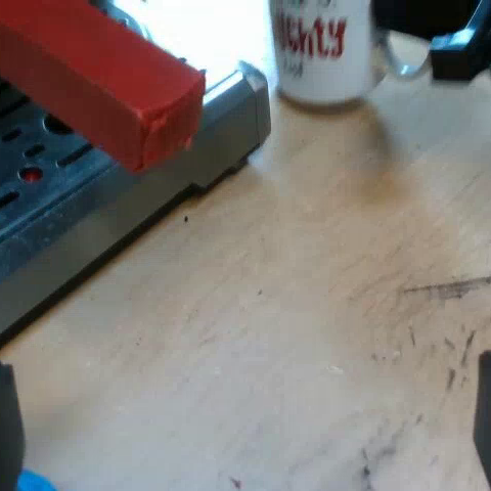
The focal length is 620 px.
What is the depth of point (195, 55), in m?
0.37
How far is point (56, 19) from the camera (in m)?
0.13
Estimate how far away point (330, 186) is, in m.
0.40
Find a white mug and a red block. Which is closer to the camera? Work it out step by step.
White mug: pixel (333, 55), depth ≈ 40.0 cm
Red block: pixel (108, 82), depth ≈ 11.9 cm
Comparison: 11.9 < 40.0
Answer: red block
